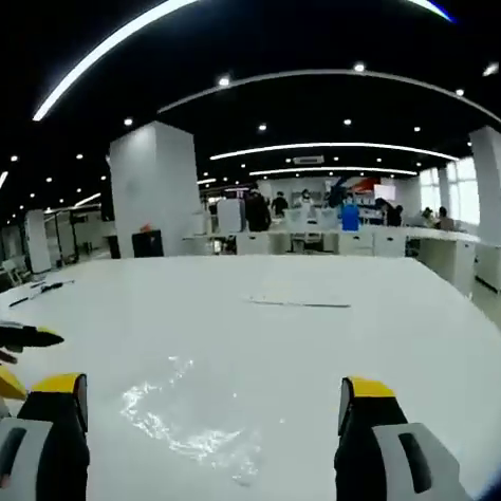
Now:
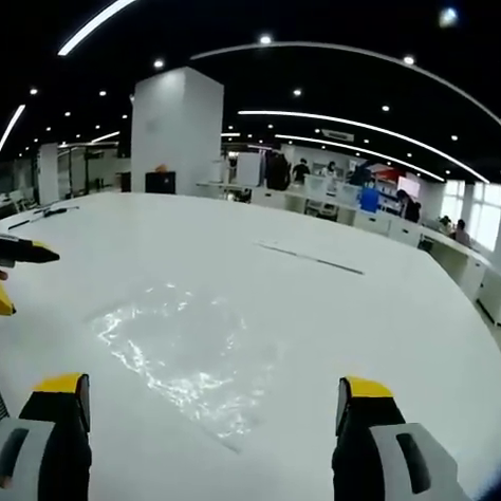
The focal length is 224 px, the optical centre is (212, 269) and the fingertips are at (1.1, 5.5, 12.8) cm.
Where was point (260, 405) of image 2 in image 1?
[265, 450]
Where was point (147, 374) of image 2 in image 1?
[168, 439]
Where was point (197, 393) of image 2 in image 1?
[211, 447]
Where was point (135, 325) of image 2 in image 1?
[150, 399]
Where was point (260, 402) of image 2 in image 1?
[264, 447]
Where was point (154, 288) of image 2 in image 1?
[158, 362]
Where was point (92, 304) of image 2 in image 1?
[106, 384]
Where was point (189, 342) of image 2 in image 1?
[199, 408]
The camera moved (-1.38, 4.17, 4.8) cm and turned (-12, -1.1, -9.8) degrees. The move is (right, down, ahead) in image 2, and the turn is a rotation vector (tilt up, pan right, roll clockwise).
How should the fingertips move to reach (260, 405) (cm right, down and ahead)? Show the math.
Match in image 1: (265, 450)
Lens distortion: too large to triangulate
Estimated depth ≈ 17.7 cm
Right of the camera ≈ 4.5 cm
Down from the camera ≈ 12.7 cm
Offset = (right, down, depth) − fingertips = (4.5, 12.7, 17.7) − (1.1, 5.5, 12.8) = (3.4, 7.2, 4.9) cm
Between the fingers? no
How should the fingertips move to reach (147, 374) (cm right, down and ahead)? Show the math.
Match in image 1: (168, 439)
Lens distortion: too large to triangulate
Estimated depth ≈ 20.4 cm
Right of the camera ≈ -6.6 cm
Down from the camera ≈ 10.7 cm
Offset = (right, down, depth) − fingertips = (-6.6, 10.7, 20.4) − (1.1, 5.5, 12.8) = (-7.7, 5.2, 7.6) cm
Between the fingers? no
